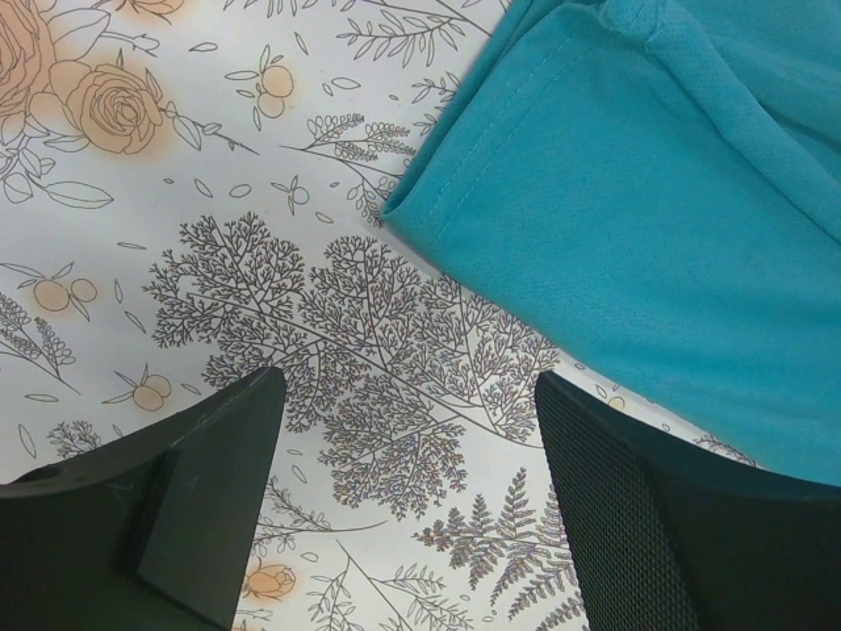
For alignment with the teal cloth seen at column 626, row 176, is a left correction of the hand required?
No

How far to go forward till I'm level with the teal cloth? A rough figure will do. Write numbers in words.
Seventy-seven millimetres

